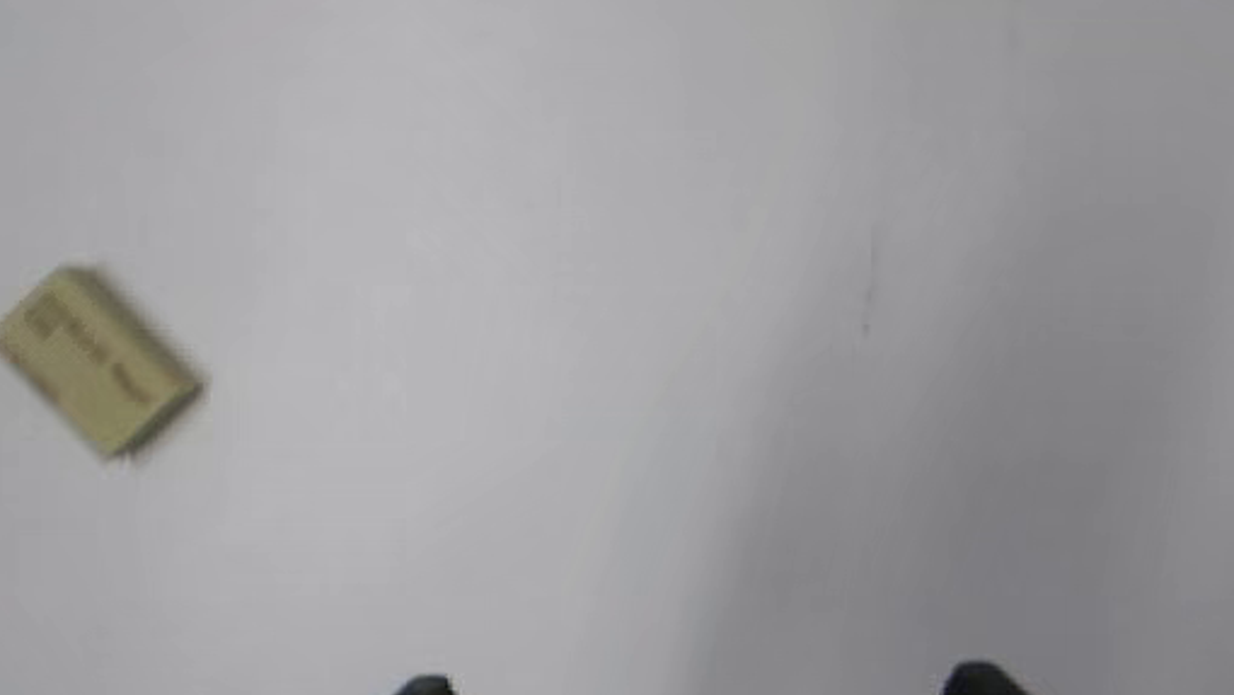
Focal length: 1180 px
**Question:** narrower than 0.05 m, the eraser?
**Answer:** yes

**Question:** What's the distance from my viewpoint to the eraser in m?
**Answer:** about 0.227 m

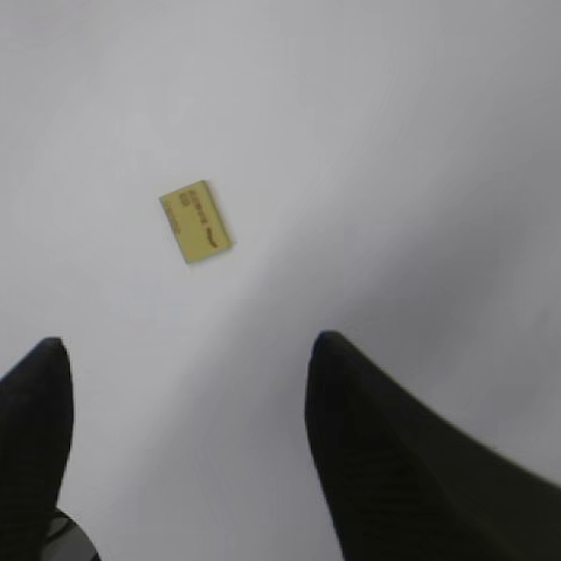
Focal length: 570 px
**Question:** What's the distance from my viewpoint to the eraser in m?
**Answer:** about 0.240 m

